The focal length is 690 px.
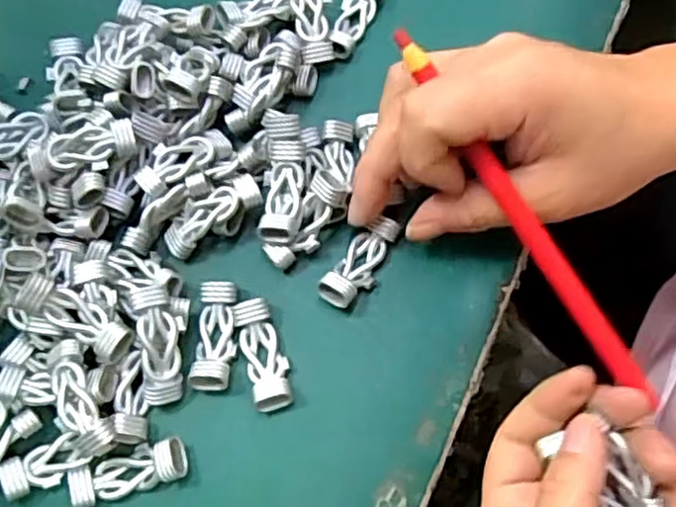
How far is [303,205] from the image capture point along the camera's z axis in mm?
293

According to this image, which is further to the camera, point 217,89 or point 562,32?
point 562,32

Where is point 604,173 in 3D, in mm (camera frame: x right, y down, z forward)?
(96, -29, 250)

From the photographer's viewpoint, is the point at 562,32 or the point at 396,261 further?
the point at 562,32

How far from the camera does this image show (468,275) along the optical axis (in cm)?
29.2

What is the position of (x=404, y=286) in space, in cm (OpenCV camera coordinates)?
(2.8, 1.4, 29.2)

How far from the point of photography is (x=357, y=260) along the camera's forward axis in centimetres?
29.4

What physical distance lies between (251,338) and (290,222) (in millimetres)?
50

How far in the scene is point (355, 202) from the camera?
0.279 meters

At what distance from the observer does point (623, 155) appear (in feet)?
0.816

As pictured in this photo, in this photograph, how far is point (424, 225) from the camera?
0.906ft

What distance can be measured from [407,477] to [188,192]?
146 millimetres

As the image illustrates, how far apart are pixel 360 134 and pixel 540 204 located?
0.091 metres

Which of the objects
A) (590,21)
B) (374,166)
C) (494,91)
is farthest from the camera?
(590,21)

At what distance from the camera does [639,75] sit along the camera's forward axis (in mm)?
257

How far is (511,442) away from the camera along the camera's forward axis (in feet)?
0.877

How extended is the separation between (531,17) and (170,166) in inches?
7.46

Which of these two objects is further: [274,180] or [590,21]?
[590,21]

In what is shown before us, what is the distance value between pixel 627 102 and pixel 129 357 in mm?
210

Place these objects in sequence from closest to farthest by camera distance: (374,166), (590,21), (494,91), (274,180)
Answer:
(494,91), (374,166), (274,180), (590,21)

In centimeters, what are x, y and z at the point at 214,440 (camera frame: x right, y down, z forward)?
(-4.9, 7.3, 27.2)

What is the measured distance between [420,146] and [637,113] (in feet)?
0.260

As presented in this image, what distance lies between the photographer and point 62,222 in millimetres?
293
